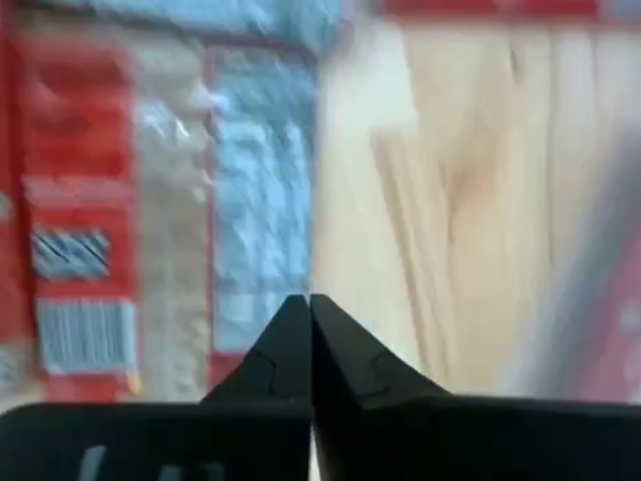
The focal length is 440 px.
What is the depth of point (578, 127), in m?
0.158
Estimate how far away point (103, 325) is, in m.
0.146
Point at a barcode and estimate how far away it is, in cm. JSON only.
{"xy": [85, 325], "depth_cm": 14.5}
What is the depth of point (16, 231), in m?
0.133
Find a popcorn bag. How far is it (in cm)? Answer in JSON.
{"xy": [169, 117], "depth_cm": 13.5}
